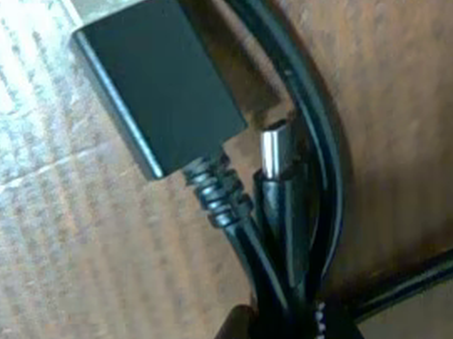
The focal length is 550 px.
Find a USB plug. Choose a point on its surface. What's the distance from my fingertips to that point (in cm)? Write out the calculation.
Where the fingertips would meet: at (284, 336), depth ≈ 9.5 cm
USB plug: at (139, 45), depth ≈ 7.0 cm
Forward = object depth − fingertip depth = 7.0 − 9.5 = -2.5 cm
Right of the fingertips ≈ -1.8 cm
Down from the fingertips ≈ -4.6 cm
Total distance = √(forward² + right² + down²) = √((-2.5)² + (-1.8)² + (-4.6)²) = 5.5 cm
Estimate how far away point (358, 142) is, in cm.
8.6
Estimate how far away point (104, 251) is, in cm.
9.2
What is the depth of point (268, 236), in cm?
8.5
